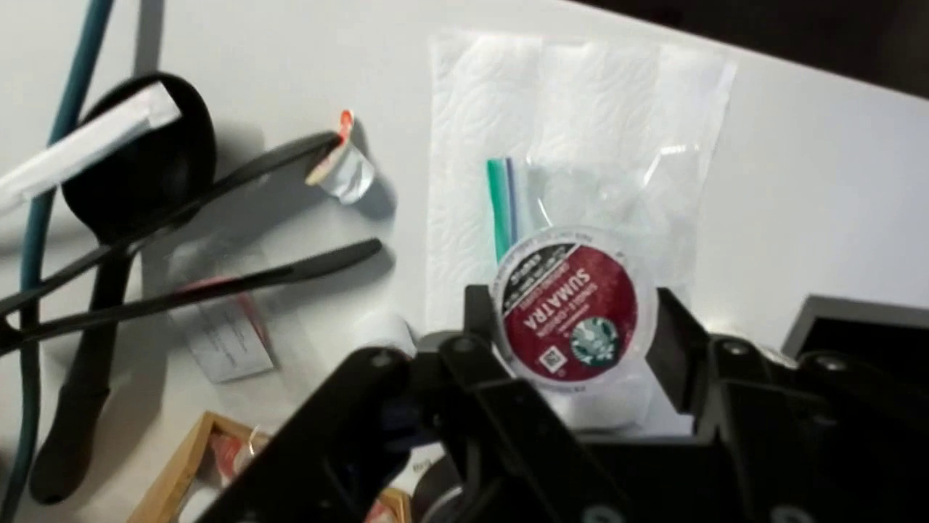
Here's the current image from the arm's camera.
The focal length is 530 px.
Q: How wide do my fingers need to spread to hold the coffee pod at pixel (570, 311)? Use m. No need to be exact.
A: Somewhere near 0.05 m.
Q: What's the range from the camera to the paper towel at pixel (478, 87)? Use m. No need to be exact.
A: It's roughly 0.31 m from the lens.
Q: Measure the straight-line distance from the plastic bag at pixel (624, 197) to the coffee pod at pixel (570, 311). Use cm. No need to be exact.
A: approx 22 cm
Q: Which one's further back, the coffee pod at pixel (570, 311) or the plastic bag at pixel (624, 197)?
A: It would be the plastic bag.
